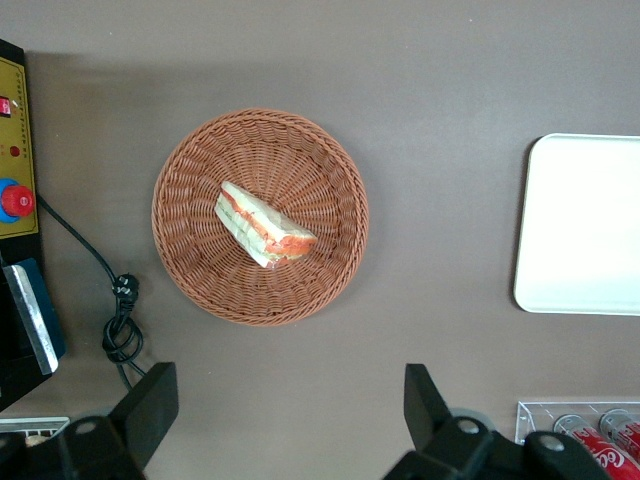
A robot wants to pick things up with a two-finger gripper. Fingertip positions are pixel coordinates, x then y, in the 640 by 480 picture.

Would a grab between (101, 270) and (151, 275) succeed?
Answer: No

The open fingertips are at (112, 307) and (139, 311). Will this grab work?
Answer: Yes

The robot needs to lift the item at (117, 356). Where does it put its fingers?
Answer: [[100, 310], [149, 316]]

